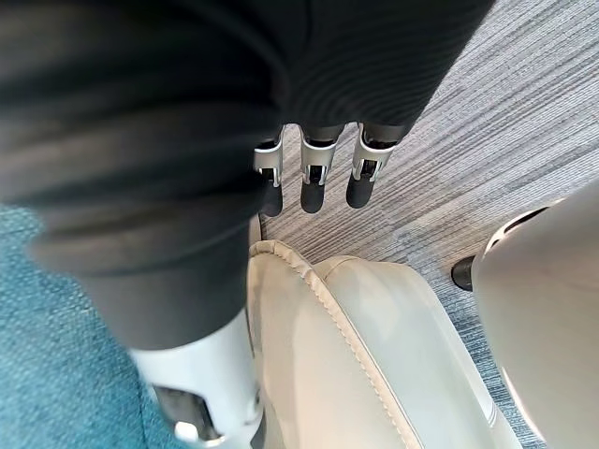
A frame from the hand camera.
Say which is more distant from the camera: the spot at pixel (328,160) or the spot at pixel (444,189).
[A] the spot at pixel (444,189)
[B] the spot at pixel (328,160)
A
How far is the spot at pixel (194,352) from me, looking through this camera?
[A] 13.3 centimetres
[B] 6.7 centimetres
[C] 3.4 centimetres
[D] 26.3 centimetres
B
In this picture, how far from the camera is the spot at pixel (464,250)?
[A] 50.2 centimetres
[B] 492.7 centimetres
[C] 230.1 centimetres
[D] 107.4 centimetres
A
